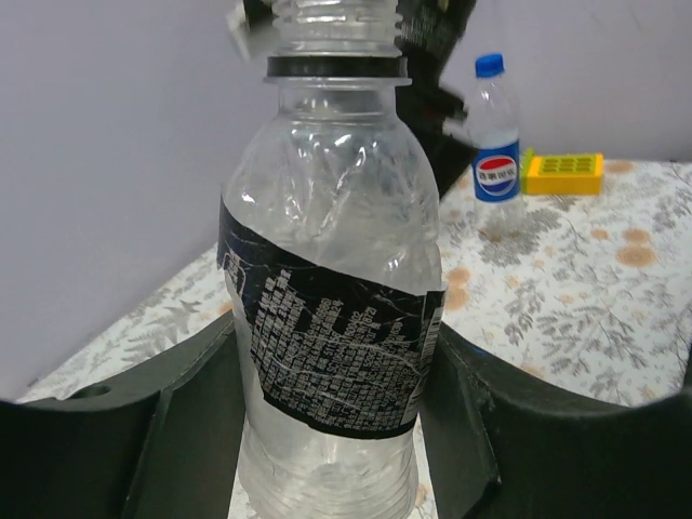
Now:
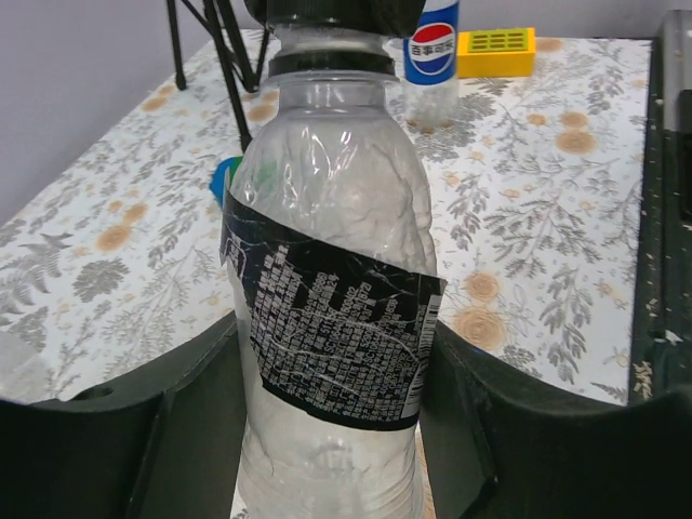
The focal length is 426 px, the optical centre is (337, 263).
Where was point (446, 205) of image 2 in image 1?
[503, 305]
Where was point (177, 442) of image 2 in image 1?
on the gripper
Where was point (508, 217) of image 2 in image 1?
[560, 320]
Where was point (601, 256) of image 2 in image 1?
[648, 363]
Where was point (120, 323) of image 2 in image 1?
hidden
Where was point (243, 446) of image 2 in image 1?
moved
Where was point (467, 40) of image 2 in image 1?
[538, 164]
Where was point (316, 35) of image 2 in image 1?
moved
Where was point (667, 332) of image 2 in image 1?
out of view
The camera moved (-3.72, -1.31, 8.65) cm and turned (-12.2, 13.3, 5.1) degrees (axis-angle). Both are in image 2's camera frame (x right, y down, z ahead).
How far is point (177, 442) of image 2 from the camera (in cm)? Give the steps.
In image 1: it moves with the camera, so can't triangulate
Estimated depth ≈ 7.6 cm
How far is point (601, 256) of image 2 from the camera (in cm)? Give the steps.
In image 1: (648, 363)
Lens distortion: small
Corrected for the turn = (648, 363) rotated by (12.2, -13.3, -5.1) degrees = (515, 244)
Parallax in x = 515 - 601 = -86 px
Pixels from centre = 515 - 337 = 178 px
Depth = (focal length * move right - pixels from centre * move ahead) / parallax = (426 * (-3.72) - 178 * 8.65) / (-86) = (-1584.72 - 1539.7) / (-86) = -3124.42 / (-86) = 36.3 cm
